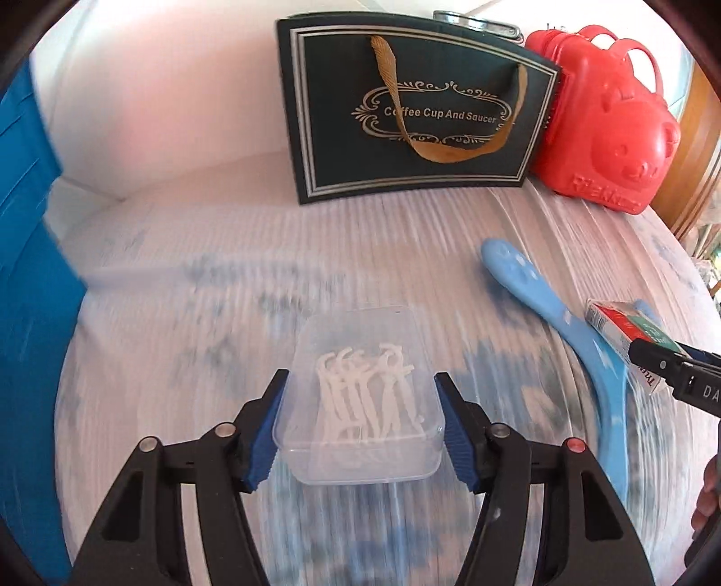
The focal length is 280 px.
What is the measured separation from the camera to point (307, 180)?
0.23 meters

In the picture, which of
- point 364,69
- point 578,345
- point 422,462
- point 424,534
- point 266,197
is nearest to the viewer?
point 422,462

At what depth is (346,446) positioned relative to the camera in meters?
0.09

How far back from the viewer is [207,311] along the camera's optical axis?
19.4 cm

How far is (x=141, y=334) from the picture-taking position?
0.594ft

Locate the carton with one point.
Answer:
(631, 325)

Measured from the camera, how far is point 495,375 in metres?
0.17

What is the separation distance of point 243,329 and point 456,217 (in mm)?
215

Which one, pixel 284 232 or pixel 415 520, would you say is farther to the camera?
pixel 284 232

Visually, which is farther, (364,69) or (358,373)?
(364,69)

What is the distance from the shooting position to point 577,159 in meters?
0.22

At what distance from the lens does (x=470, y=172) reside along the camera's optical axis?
25.6 cm

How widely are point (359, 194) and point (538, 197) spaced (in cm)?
23.0

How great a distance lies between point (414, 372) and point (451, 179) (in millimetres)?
226

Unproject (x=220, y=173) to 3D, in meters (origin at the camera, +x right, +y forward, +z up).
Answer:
(-0.182, 0.299, 0.171)

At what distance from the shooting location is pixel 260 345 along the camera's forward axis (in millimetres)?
181

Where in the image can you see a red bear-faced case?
[604, 131]

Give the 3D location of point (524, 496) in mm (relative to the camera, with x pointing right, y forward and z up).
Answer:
(39, 45, -46)

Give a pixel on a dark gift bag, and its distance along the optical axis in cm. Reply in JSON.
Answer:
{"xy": [419, 113], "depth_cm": 18.8}

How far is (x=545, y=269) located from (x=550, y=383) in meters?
0.11
